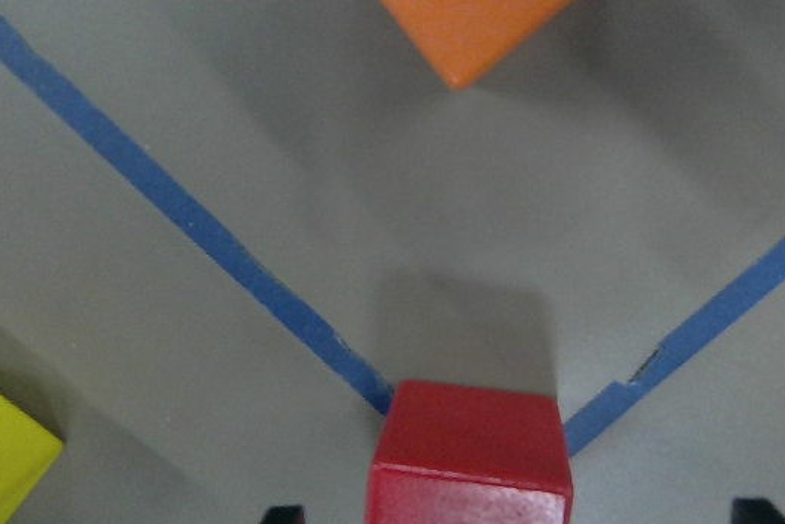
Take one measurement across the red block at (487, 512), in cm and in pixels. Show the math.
Physical span ≈ 4.8 cm
Endpoints: (367, 501), (567, 520)
Span in pixels = √((567 − 367)² + (520 − 501)²) = 201 px
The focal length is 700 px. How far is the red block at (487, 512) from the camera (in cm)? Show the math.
Distance from the camera = focal length × physical span ÷ span in pixels = 700 × 4.8 ÷ 201 = 16.7 cm
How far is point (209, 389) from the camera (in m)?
0.22
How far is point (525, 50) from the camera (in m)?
0.18
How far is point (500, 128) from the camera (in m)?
0.19
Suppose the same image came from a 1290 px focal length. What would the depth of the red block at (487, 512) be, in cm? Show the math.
Distance from the camera = focal length × physical span ÷ span in pixels = 1290 × 4.8 ÷ 201 = 30.8 cm
